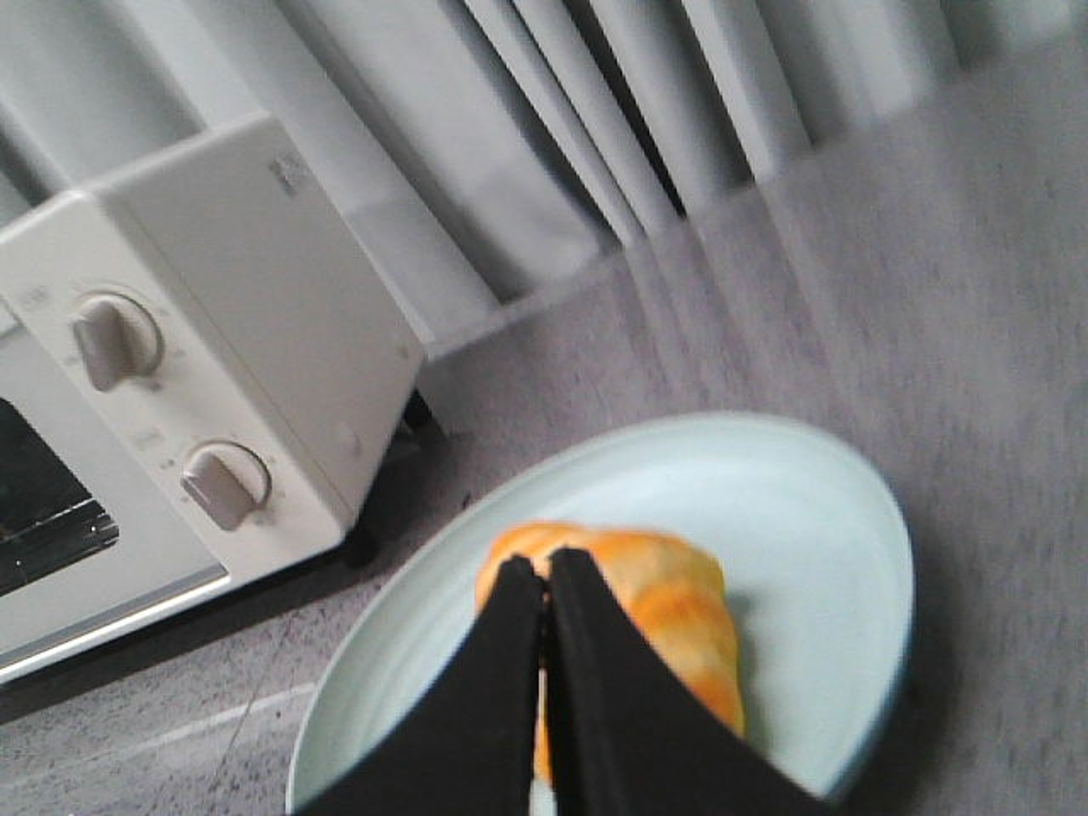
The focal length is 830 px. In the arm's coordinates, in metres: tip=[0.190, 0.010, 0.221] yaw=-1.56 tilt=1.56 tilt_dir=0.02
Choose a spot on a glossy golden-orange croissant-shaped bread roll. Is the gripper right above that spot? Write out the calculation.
Glossy golden-orange croissant-shaped bread roll: at (667, 582)
Going straight down, the gripper lands: below the image
Error right in the image ≈ -0.002 m
Error up in the image ≈ 0.096 m
Image right, in the arm's axes = (cos(yaw), sin(yaw)) = (cos(-1.56), sin(-1.56)) = (0.011, -1.000)
Image up, in the arm's axes = (-sin(yaw), cos(yaw)) = (1.000, 0.011)
Move = error right · image right + error up · image up = -0.002 · (0.011, -1.000) + 0.096 · (1.000, 0.011) = (0.096, 0.003) m
Target = tip + move = (0.190, 0.010) + (0.096, 0.003) = (0.286, 0.013) m
Distance to move = √(0.096² + 0.003²) = 0.096 m
Lined up (within 0.02 m)? 0.096 ≥ 0.02, so no
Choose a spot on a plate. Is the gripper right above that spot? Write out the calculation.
Plate: at (803, 526)
Going straight down, the gripper lands: below the image
Error right in the image ≈ 0.037 m
Error up in the image ≈ 0.131 m
Image right, in the arm's axes = (cos(yaw), sin(yaw)) = (cos(-1.56), sin(-1.56)) = (0.011, -1.000)
Image up, in the arm's axes = (-sin(yaw), cos(yaw)) = (1.000, 0.011)
Move = error right · image right + error up · image up = 0.037 · (0.011, -1.000) + 0.131 · (1.000, 0.011) = (0.131, -0.036) m
Target = tip + move = (0.190, 0.010) + (0.131, -0.036) = (0.321, -0.026) m
Distance to move = √(0.131² + (-0.036)²) = 0.136 m
Lined up (within 0.02 m)? 0.136 ≥ 0.02, so no
